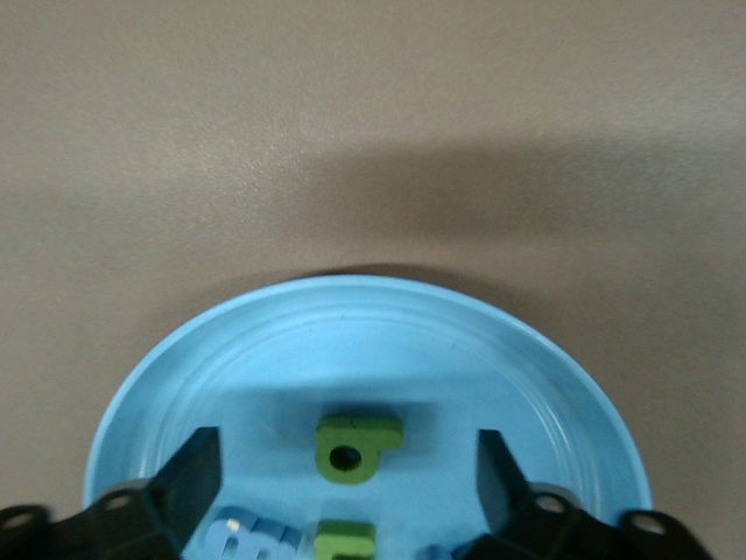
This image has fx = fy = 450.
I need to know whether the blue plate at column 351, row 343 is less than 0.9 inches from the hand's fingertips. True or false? False
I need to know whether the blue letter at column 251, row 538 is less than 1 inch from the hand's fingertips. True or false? False
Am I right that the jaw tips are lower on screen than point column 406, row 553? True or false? False.
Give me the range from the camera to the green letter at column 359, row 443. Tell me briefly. Close to 6.5 inches.
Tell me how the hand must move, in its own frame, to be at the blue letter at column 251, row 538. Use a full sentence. Move the gripper 1.6 inches left, 1.6 inches down and 0.4 inches forward.
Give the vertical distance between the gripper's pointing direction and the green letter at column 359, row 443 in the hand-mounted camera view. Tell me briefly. Estimate: 0.2 inches up.
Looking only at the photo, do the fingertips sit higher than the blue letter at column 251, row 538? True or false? True.
